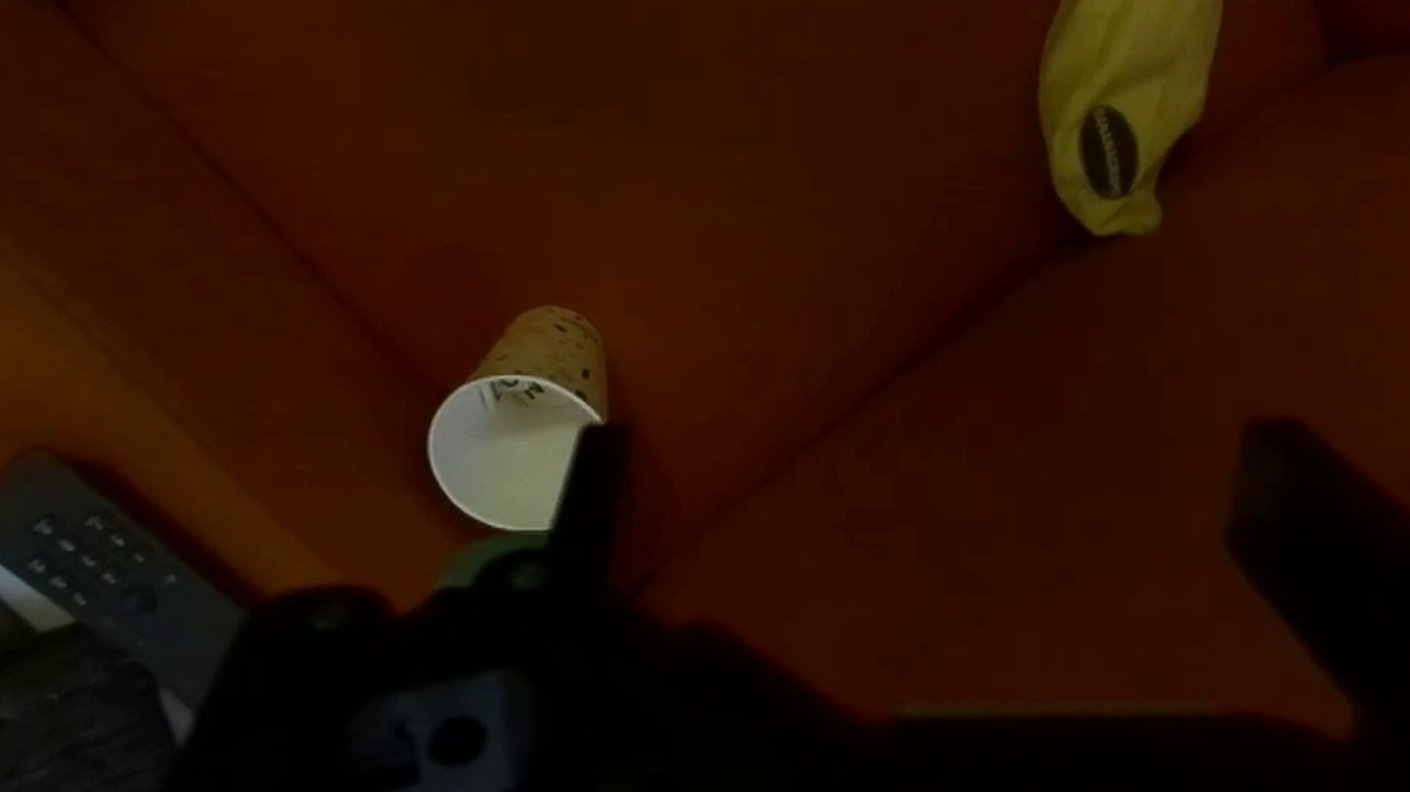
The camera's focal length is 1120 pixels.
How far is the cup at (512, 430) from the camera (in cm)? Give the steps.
Physical span ≈ 12.2 cm
Edges: (470, 516), (573, 311)
Span in the image = √((573 − 470)² + (516 − 311)²) = 229 px
Depth = focal length × physical span / span in the image = 1120 × 12.2 / 229 = 59.7 cm
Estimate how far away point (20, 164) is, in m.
0.436
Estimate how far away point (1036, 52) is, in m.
0.614
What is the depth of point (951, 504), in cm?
57.5
